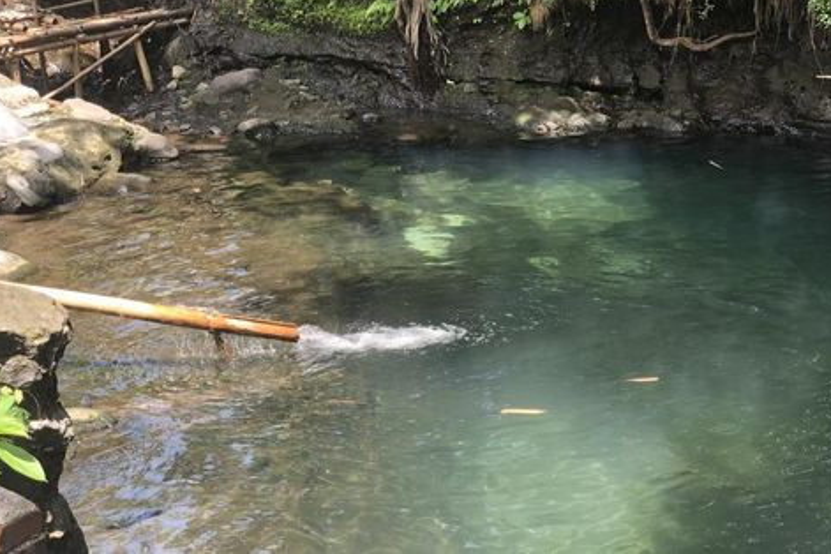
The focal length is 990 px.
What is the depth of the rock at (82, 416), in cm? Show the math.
Edge pixels: (67, 414), (101, 414)
Physical size ≈ 23.2 cm
Size in pixels = 101 - 67 = 34 px
Distance = focal length × physical size / size in pixels = 990 × 23.2 / 34 = 675.5 cm
